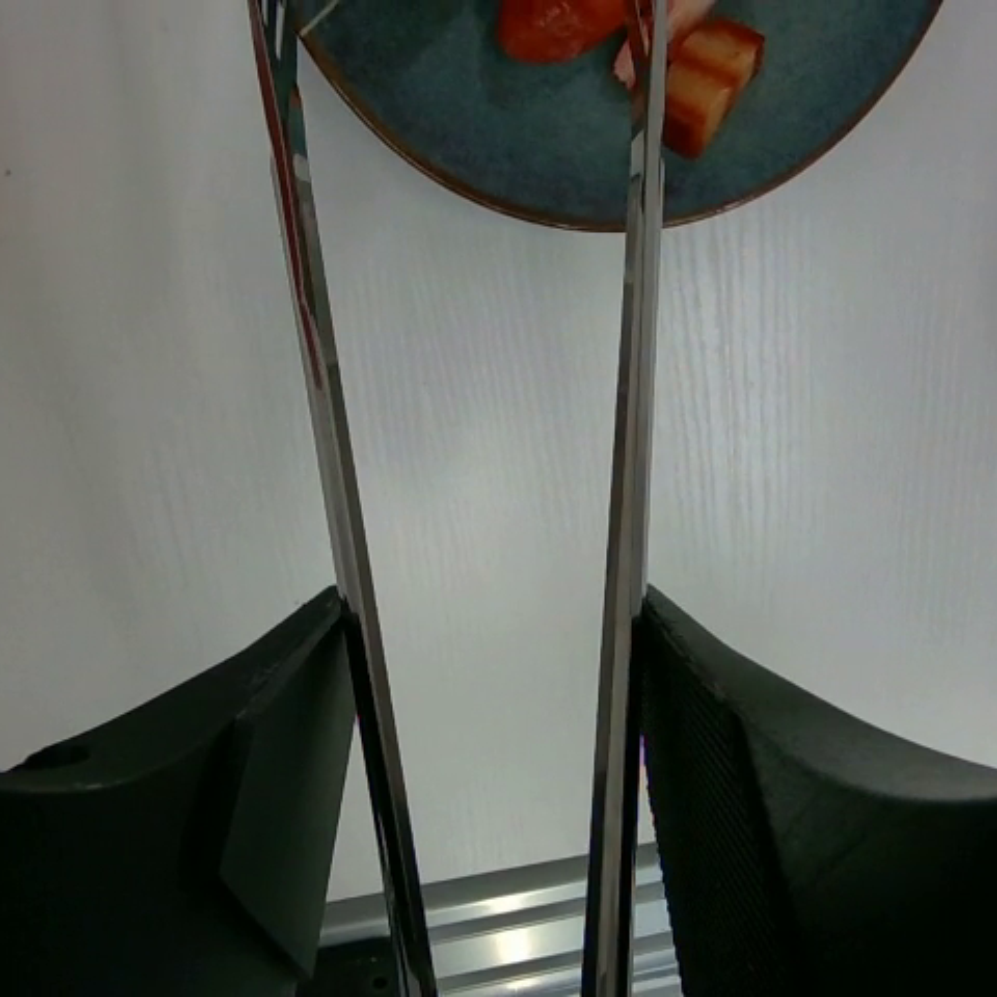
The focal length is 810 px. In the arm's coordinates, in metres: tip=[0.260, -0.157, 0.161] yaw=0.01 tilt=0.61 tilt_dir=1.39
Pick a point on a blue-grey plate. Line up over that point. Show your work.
Blue-grey plate: pixel (526, 140)
Where the gripper would land: (440, 444)
Error right in the picture ≈ 0.027 m
Error up in the picture ≈ 0.099 m
Picture right, in the arm's axes = (cos(yaw), sin(yaw)) = (cos(0.01), sin(0.01)) = (1.000, 0.010)
Picture up, in the arm's axes = (-sin(yaw), cos(yaw)) = (-0.010, 1.000)
Move = error right * picture right + error up * picture up = 0.027 * (1.000, 0.010) + 0.099 * (-0.010, 1.000) = (0.026, 0.099) m
New position = tip + move = (0.260, -0.157) + (0.026, 0.099) = (0.286, -0.058) m
Length of the move = sqrt(0.026^2 + 0.099^2) = 0.102 m
Lined up already (within 0.02 m)? 0.102 >= 0.02, so no
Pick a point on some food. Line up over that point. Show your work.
Food: pixel (715, 61)
Where the gripper would land: (440, 444)
Error right in the picture ≈ 0.080 m
Error up in the picture ≈ 0.118 m
Picture right, in the arm's axes = (cos(yaw), sin(yaw)) = (cos(0.01), sin(0.01)) = (1.000, 0.010)
Picture up, in the arm's axes = (-sin(yaw), cos(yaw)) = (-0.010, 1.000)
Move = error right * picture right + error up * picture up = 0.080 * (1.000, 0.010) + 0.118 * (-0.010, 1.000) = (0.079, 0.119) m
New position = tip + move = (0.260, -0.157) + (0.079, 0.119) = (0.339, -0.038) m
Length of the move = sqrt(0.079^2 + 0.119^2) = 0.143 m
Lined up already (within 0.02 m)? 0.143 >= 0.02, so no
